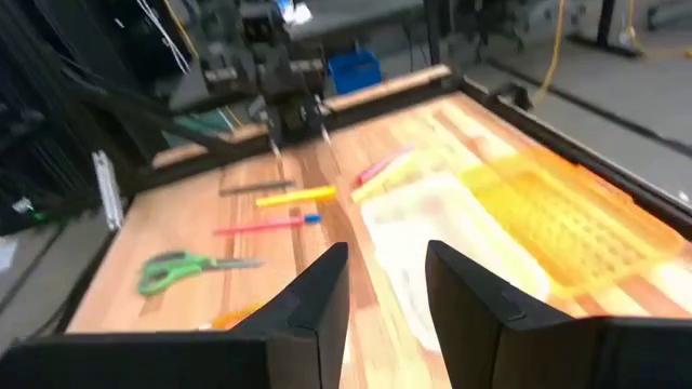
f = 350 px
**Question:** Tell me whether the pink pen @ x=310, y=217 is left or right of the end effector.
**Answer:** Left

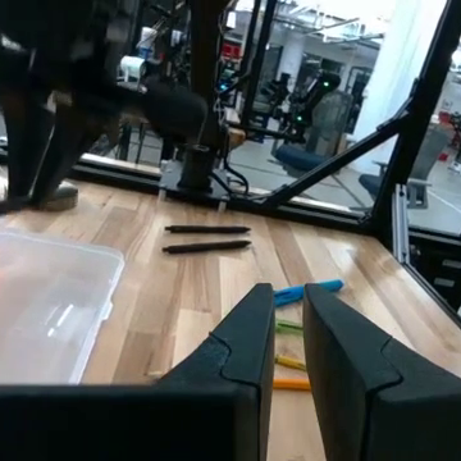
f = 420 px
**Question:** Tell me whether the yellow marker @ x=293, y=364 is left or right of the end effector.
**Answer:** Right

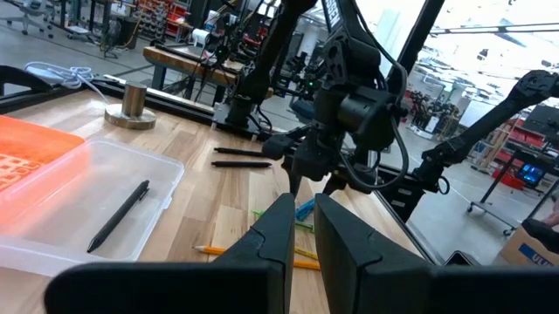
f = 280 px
**Question:** Tell me whether the black pen @ x=141, y=191 is left or right of the end effector.
**Answer:** Left

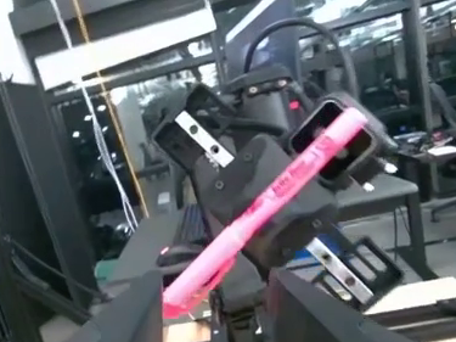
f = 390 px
**Question:** Tell me whether the pink highlighter is left or right of the end effector.
**Answer:** Right

